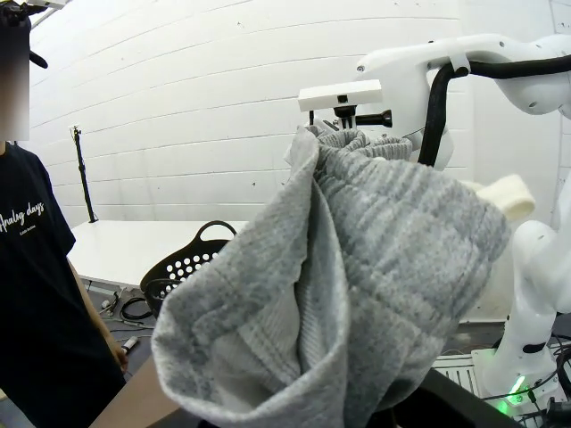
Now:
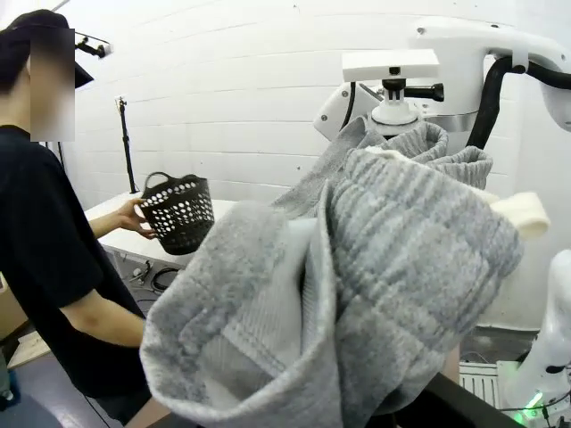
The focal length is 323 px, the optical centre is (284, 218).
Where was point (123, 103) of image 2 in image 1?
[78, 132]
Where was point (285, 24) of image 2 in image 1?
[230, 42]
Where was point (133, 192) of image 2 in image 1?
[92, 221]
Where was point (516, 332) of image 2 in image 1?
[492, 324]
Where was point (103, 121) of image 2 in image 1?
[61, 154]
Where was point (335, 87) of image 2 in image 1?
[282, 100]
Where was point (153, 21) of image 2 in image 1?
[104, 50]
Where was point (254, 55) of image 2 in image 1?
[202, 76]
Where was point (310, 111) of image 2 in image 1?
[262, 126]
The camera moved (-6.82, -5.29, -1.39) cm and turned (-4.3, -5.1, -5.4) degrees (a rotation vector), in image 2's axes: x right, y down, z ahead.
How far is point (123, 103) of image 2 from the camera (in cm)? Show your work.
Match in image 1: (78, 132)
Lens distortion: too large to triangulate
Estimated depth ≈ 158.6 cm
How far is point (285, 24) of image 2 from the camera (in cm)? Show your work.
Match in image 1: (230, 42)
Lens distortion: too large to triangulate
Estimated depth ≈ 155.1 cm
